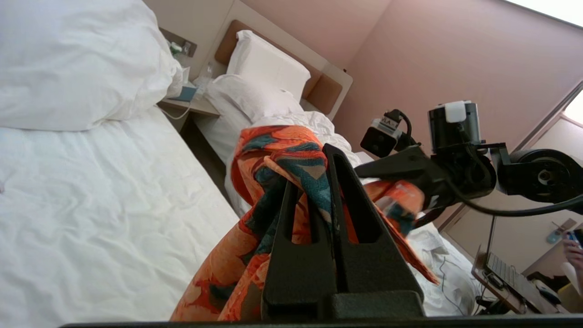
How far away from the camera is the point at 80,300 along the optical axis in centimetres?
43.4

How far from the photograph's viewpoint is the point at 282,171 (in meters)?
0.112

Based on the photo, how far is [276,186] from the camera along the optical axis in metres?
0.119
